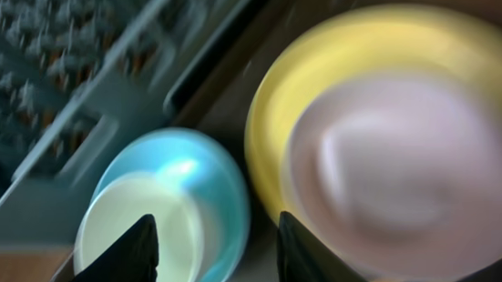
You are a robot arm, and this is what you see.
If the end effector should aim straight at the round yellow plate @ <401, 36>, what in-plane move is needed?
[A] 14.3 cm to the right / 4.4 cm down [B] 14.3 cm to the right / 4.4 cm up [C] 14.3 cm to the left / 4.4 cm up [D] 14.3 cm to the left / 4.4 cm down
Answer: B
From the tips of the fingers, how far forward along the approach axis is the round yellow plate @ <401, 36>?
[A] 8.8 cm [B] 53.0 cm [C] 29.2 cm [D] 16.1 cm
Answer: D
